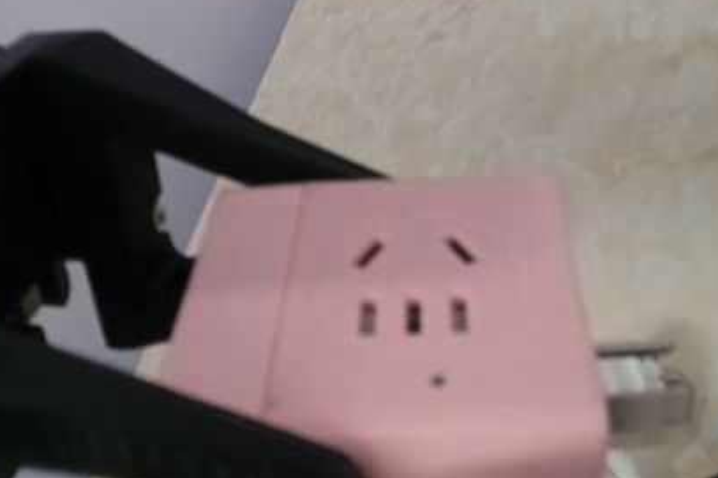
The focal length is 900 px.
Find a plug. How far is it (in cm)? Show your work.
Pixel: (390, 321)
Edge pixels: (168, 361), (593, 361)
Size in pixels = 593 − 168 = 425 px
Physical size ≈ 5.7 cm
Depth = focal length × physical size / size in pixels = 900 × 5.7 / 425 = 12.1 cm
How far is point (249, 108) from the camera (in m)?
0.681
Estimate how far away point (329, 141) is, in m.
0.576
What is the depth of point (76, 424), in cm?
9.5
